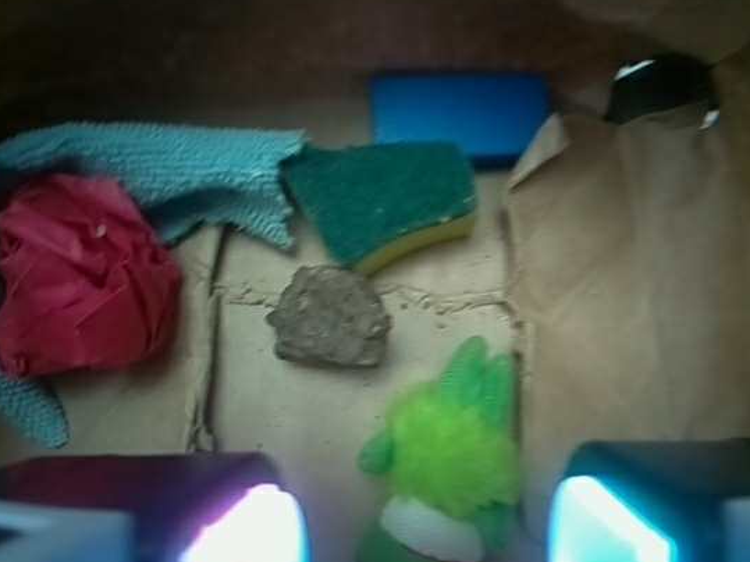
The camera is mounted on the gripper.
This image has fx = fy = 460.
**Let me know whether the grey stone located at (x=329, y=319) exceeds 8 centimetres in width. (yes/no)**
No.

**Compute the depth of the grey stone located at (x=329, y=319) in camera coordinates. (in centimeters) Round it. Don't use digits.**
Fourteen centimetres.

